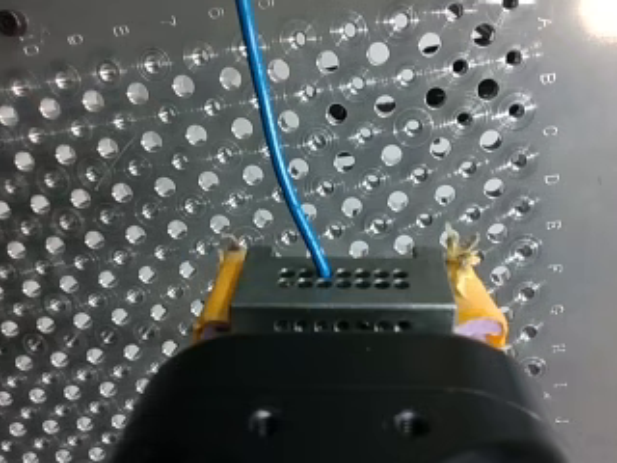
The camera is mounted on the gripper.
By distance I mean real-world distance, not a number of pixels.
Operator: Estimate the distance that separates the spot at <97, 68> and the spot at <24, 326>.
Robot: 13.6 centimeters
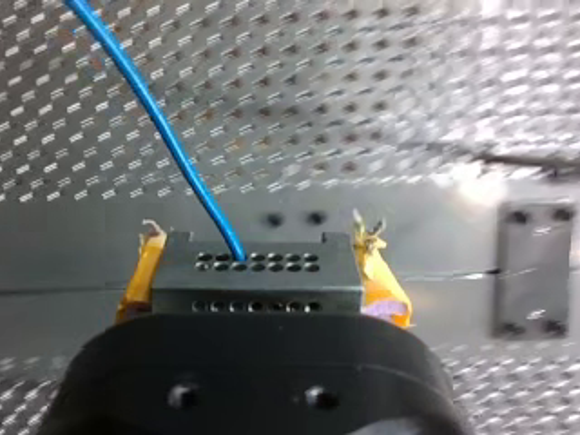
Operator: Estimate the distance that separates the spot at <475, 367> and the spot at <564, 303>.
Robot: 8.0 centimeters
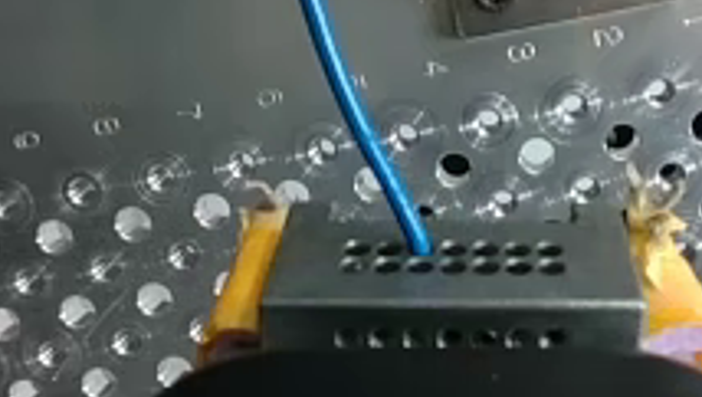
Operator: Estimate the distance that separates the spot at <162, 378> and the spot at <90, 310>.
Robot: 2.5 centimeters
